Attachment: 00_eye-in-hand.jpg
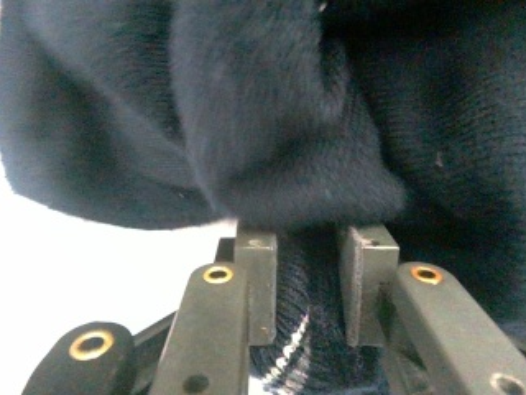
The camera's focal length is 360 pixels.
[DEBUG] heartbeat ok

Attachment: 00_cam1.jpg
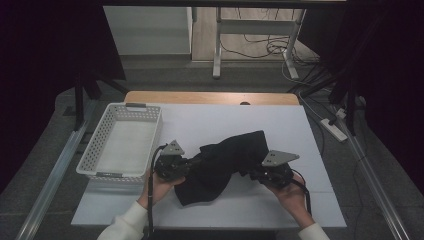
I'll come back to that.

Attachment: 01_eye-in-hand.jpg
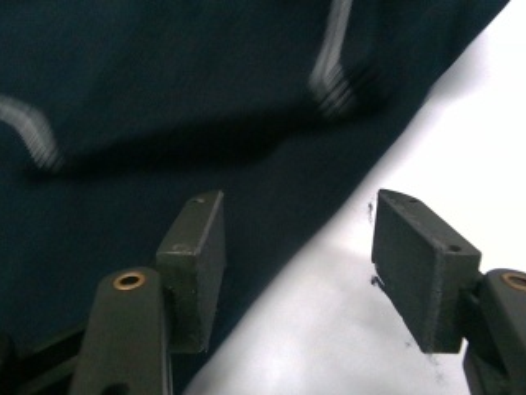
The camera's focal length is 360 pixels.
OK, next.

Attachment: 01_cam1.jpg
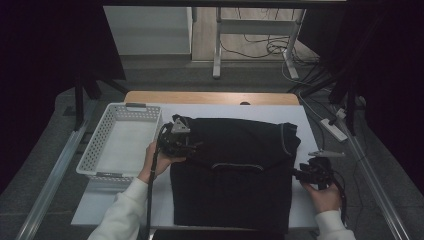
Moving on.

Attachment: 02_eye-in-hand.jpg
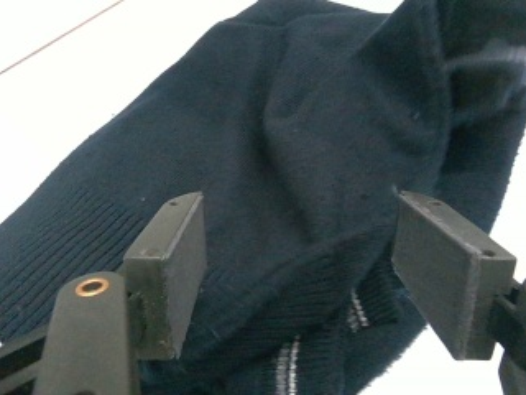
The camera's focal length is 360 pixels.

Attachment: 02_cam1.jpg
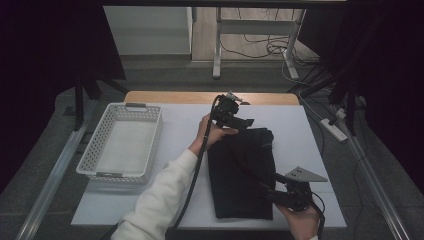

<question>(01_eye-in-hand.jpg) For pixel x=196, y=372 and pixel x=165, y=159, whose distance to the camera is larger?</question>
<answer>pixel x=165, y=159</answer>
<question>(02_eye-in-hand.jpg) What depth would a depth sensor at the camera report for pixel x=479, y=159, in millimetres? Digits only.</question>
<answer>186</answer>
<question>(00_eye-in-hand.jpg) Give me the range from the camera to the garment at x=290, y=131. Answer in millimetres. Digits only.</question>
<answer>81</answer>
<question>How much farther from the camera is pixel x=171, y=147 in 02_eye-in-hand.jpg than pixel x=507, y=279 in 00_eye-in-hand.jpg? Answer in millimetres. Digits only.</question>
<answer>121</answer>
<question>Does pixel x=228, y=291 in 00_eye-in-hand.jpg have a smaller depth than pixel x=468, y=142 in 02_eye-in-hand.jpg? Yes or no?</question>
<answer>yes</answer>
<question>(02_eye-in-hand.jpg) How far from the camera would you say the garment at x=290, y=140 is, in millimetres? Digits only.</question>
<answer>184</answer>
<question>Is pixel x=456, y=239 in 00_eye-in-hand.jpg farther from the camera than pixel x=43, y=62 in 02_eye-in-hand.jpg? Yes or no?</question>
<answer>no</answer>
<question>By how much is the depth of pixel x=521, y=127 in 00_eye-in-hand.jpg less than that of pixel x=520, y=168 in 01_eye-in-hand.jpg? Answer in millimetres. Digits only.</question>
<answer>75</answer>
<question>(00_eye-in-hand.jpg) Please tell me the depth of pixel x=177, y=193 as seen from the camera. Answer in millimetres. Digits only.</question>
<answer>157</answer>
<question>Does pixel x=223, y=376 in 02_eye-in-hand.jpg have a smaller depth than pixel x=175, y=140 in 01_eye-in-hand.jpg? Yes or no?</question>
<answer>yes</answer>
